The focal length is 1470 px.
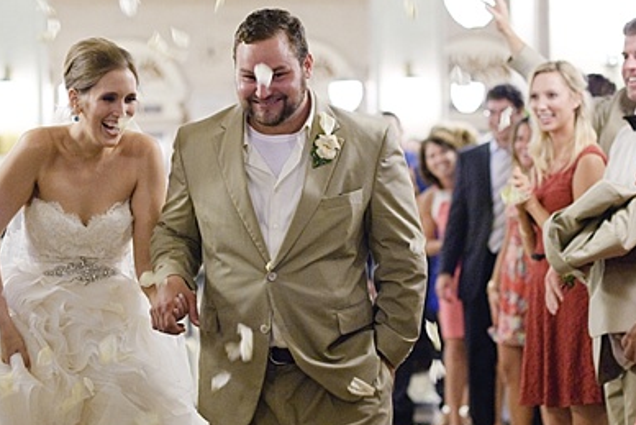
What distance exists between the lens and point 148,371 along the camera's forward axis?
14.8 ft

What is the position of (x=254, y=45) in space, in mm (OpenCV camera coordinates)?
(-169, -446, 3933)

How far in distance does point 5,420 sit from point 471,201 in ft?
11.8

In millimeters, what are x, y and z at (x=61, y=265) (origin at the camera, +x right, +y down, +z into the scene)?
(-813, 166, 4644)

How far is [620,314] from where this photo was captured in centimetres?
419

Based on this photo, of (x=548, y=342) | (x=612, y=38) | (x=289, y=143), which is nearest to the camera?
(x=289, y=143)

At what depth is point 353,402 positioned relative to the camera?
3969 millimetres

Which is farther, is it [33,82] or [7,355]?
[33,82]

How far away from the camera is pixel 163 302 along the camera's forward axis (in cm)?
390

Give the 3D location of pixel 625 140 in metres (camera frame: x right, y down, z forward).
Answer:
(0.98, -0.23, 4.71)

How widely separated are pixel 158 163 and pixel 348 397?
115cm

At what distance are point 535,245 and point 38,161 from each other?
193 centimetres

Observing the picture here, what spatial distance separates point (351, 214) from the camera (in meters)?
4.00

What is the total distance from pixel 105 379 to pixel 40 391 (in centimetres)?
20

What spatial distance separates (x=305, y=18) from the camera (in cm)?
2270

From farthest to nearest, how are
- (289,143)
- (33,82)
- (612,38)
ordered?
(33,82)
(612,38)
(289,143)

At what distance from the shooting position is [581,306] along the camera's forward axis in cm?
514

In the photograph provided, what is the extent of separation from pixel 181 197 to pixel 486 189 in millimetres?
3502

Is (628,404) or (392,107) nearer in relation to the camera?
(628,404)

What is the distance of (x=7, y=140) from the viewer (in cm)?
1507

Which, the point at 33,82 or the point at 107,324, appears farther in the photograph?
the point at 33,82

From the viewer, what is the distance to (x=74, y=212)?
182 inches

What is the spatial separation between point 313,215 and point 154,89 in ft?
62.4
